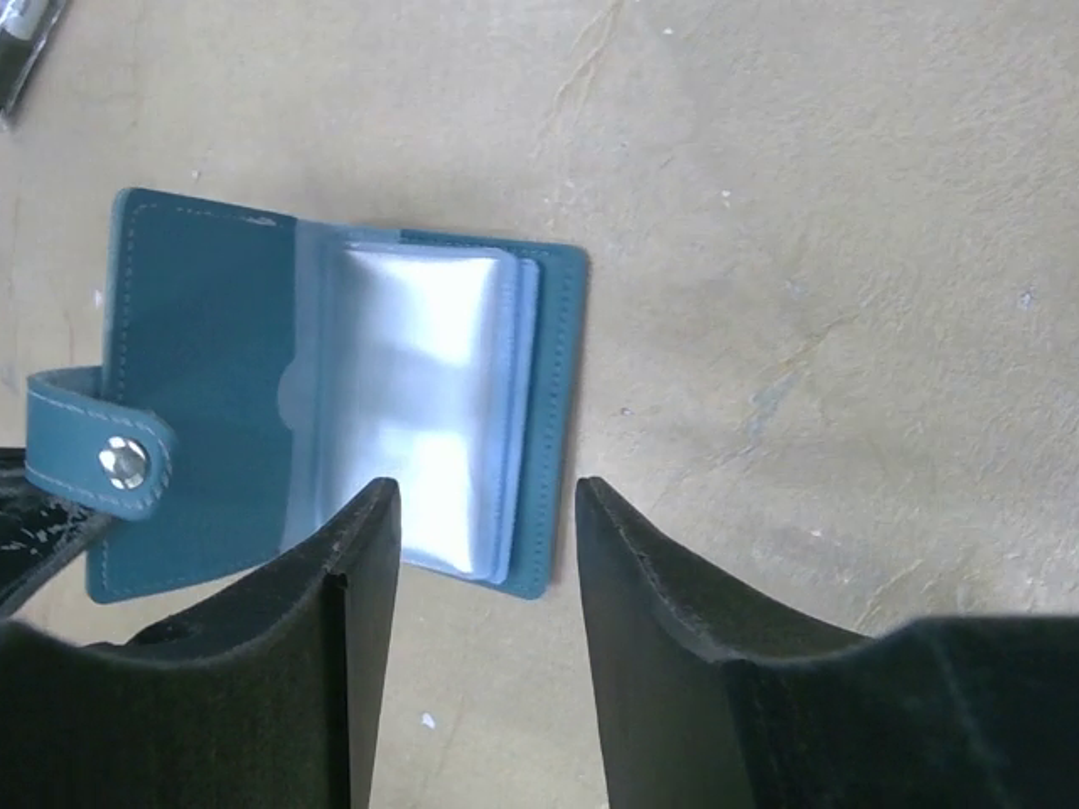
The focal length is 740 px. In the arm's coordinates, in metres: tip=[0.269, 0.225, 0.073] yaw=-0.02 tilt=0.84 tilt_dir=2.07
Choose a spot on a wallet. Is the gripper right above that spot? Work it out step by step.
Wallet: pixel (339, 354)
Where the gripper would land: (598, 432)
Offset right in the picture: about -0.079 m
Offset up in the picture: about 0.018 m
Picture right, in the arm's axes = (cos(yaw), sin(yaw)) = (cos(-0.02), sin(-0.02)) = (1.000, -0.020)
Picture up, in the arm's axes = (-sin(yaw), cos(yaw)) = (0.020, 1.000)
Move = offset right * picture right + offset up * picture up = -0.079 * (1.000, -0.020) + 0.018 * (0.020, 1.000) = (-0.079, 0.020) m
New position = tip + move = (0.269, 0.225) + (-0.079, 0.020) = (0.190, 0.245) m
Distance to move = sqrt((-0.079)^2 + 0.020^2) = 0.081 m
Lined up (within 0.02 m)? 0.081 >= 0.02, so no
